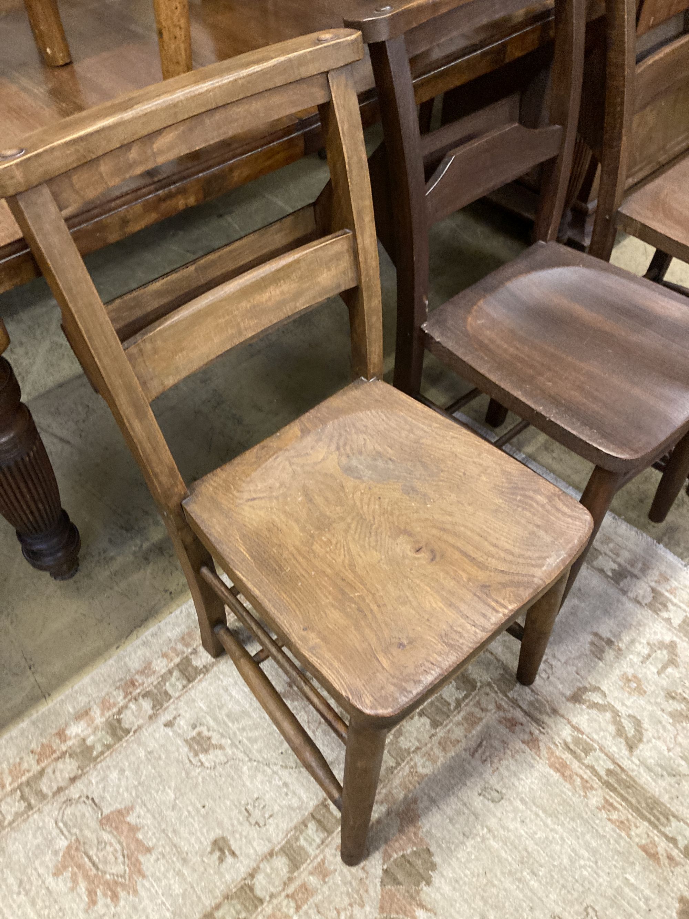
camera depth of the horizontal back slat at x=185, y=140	37 inches
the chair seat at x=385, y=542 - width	15 inches
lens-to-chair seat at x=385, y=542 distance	43 inches
